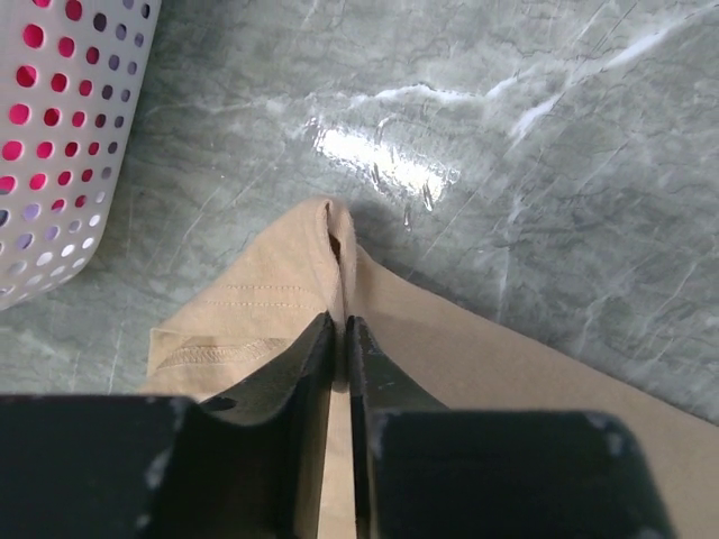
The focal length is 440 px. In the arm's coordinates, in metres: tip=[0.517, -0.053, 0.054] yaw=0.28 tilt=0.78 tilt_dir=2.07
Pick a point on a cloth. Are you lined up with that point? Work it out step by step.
Cloth: pixel (306, 268)
Spot straight below the gripper: (356, 310)
Offset right in the image ~ -0.019 m
Offset up in the image ~ 0.016 m
Image right, in the arm's axes = (cos(yaw), sin(yaw)) = (cos(0.28), sin(0.28)) = (0.961, 0.276)
Image up, in the arm's axes = (-sin(yaw), cos(yaw)) = (-0.276, 0.961)
Move = offset right * image right + offset up * image up = -0.019 * (0.961, 0.276) + 0.016 * (-0.276, 0.961) = (-0.023, 0.010) m
New position = tip + move = (0.517, -0.053) + (-0.023, 0.010) = (0.494, -0.043) m
Distance to move = sqrt((-0.023)**2 + 0.010**2) = 0.025 m
Lined up (within 0.02 m)? 0.025 >= 0.02, so no
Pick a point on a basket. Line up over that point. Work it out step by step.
Basket: pixel (73, 62)
Spot straight below the gripper: (356, 310)
Offset right in the image ~ -0.090 m
Offset up in the image ~ 0.087 m
Image right, in the arm's axes = (cos(yaw), sin(yaw)) = (cos(0.28), sin(0.28)) = (0.961, 0.276)
Image up, in the arm's axes = (-sin(yaw), cos(yaw)) = (-0.276, 0.961)
Move = offset right * image right + offset up * image up = -0.090 * (0.961, 0.276) + 0.087 * (-0.276, 0.961) = (-0.111, 0.059) m
New position = tip + move = (0.517, -0.053) + (-0.111, 0.059) = (0.406, 0.006) m
Distance to move = sqrt((-0.111)**2 + 0.059**2) = 0.126 m
Already lined up (within 0.02 m)? 0.126 >= 0.02, so no
